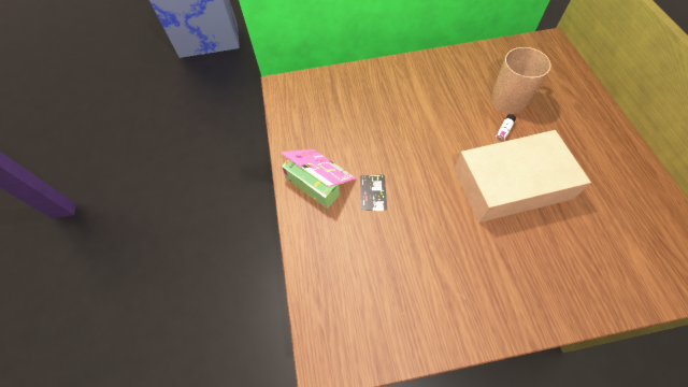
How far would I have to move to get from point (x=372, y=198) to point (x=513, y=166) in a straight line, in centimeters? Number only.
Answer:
29
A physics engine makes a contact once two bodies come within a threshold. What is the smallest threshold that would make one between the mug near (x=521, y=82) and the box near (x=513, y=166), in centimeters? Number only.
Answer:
10
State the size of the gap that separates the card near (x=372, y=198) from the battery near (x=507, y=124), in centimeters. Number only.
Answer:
27
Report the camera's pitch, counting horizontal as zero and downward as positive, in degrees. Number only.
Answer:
61
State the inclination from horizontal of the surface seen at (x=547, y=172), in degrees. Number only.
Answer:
0
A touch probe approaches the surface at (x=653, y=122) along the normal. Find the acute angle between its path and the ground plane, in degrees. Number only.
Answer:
0
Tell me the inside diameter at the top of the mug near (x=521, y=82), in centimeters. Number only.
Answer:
9
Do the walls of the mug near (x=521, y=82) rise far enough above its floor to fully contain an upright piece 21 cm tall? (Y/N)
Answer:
N.
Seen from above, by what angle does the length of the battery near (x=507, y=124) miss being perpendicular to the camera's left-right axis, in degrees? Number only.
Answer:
36
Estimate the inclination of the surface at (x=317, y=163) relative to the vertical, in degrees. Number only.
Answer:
46
